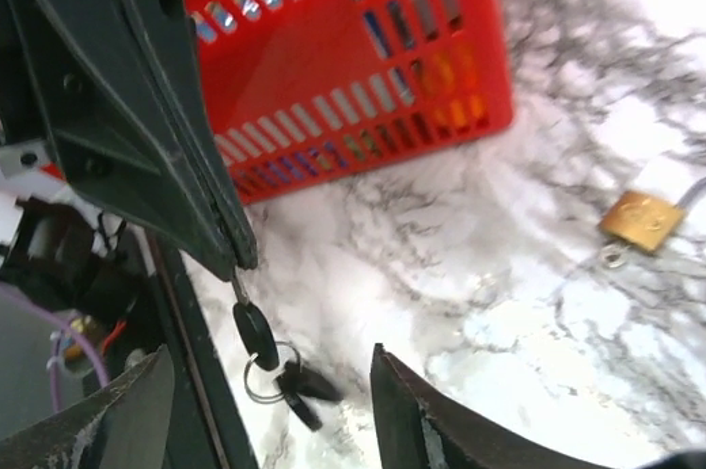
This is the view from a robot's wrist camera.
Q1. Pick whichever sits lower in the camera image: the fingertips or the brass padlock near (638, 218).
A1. the fingertips

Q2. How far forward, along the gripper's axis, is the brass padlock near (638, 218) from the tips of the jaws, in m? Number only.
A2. 0.163

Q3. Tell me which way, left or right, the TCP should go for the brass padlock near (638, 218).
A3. right

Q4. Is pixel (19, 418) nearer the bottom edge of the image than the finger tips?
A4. yes

